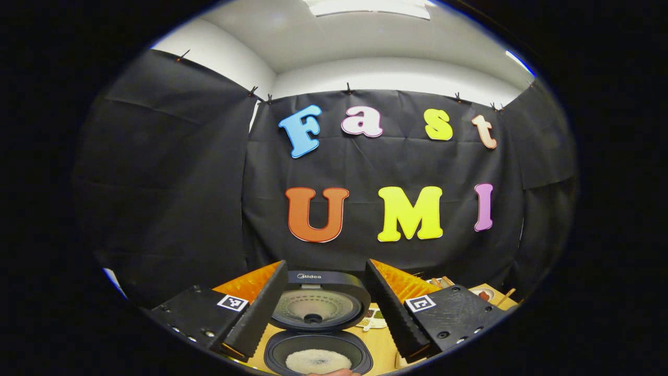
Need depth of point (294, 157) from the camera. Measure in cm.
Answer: Point (294, 157) sits about 90.3cm away.
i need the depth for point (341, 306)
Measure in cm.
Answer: The camera is 22.0cm from point (341, 306).
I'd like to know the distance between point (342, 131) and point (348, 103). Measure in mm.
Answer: I get 265mm.
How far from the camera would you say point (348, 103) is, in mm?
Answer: The depth is 942mm.
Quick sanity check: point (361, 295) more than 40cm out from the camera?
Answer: no
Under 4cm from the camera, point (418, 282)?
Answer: no
